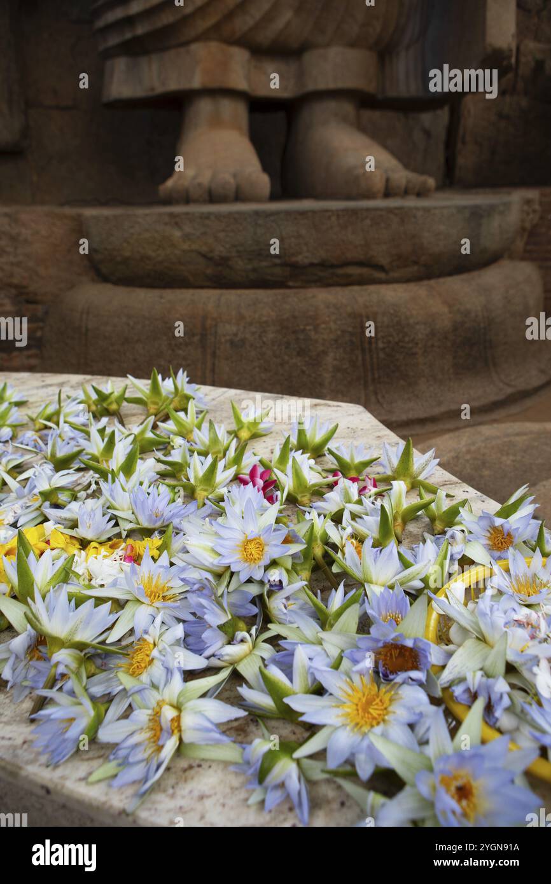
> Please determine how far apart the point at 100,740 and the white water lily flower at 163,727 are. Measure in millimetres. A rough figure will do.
43
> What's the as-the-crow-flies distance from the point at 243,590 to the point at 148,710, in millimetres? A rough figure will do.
108
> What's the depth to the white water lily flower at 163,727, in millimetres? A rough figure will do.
691
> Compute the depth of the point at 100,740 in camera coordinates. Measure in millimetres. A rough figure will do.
695
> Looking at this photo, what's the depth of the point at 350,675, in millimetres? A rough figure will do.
699
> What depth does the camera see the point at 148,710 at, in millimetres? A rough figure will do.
697
